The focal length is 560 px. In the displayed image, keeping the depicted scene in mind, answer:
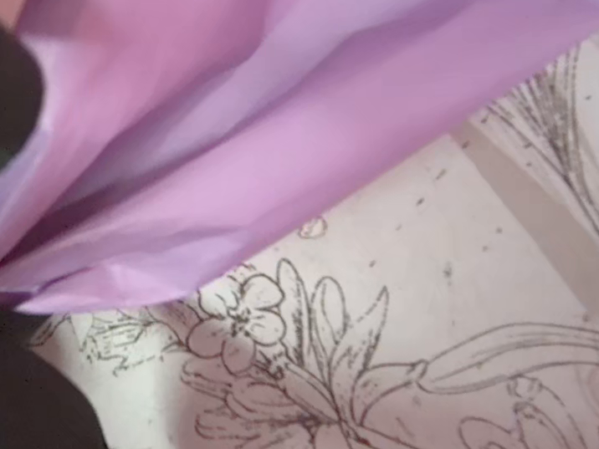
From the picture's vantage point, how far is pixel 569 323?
0.501 ft

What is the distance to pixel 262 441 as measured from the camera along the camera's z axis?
132 millimetres

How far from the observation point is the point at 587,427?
0.151m

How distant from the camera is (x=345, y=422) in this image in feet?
0.452

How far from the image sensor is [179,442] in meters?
0.128

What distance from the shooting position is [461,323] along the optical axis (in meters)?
0.147

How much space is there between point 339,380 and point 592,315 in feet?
0.185

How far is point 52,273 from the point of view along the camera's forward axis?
0.314 ft

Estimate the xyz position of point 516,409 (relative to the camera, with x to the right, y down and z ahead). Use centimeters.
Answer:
(4.2, 3.6, 14.7)

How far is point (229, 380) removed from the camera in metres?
0.132

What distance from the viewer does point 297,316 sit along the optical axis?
0.138 metres

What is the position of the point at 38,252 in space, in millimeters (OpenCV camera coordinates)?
(-45, 5, 92)

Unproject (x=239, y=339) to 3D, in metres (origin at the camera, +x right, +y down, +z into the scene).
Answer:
(-0.014, 0.024, 0.134)
